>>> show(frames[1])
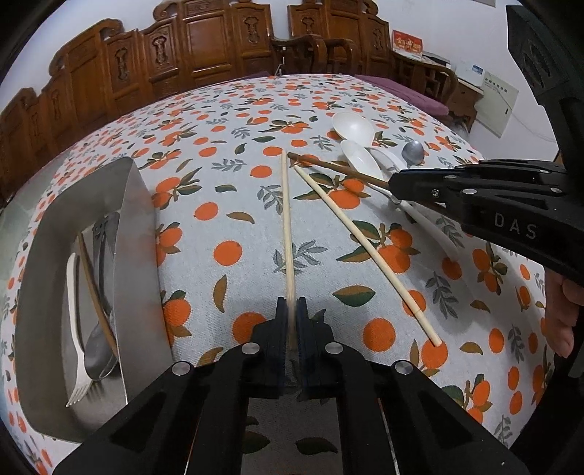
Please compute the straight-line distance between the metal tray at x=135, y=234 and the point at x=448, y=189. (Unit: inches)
Around 7.3 inches.
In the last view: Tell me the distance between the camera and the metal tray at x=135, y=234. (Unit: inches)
Roughly 4.7 inches.
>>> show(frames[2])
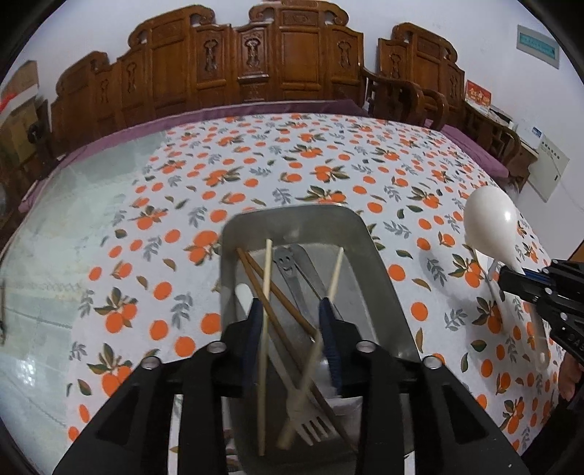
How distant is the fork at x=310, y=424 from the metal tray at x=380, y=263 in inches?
5.4 inches
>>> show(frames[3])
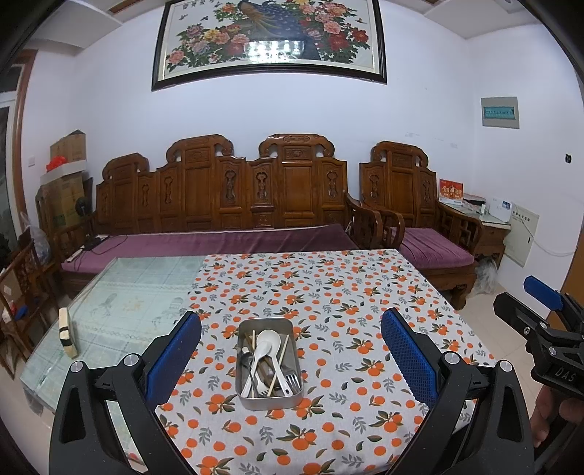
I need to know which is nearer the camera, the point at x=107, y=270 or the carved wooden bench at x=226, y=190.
The point at x=107, y=270 is the nearer one.
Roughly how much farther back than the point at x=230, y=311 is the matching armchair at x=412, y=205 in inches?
About 37.9 inches.
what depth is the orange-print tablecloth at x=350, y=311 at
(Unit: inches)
Approximately 23.8 inches.
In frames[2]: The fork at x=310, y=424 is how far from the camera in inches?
I'd estimate 5.1 inches.
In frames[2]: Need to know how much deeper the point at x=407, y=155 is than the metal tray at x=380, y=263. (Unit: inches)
Just about 9.4 inches.
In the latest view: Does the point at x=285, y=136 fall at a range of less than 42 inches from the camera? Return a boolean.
False
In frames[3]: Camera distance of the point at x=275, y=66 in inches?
Its depth is about 47.3 inches.
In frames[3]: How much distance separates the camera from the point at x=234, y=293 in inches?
Estimated at 26.5 inches.
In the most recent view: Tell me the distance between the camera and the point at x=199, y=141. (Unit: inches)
I'd estimate 54.1 inches.
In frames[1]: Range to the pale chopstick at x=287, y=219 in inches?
6.7 inches from the camera.
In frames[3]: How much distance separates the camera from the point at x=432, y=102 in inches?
Estimated at 52.1 inches.
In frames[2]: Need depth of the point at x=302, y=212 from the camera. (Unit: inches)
About 8.1 inches from the camera.
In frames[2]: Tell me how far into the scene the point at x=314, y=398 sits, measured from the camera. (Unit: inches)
The depth is 5.6 inches.
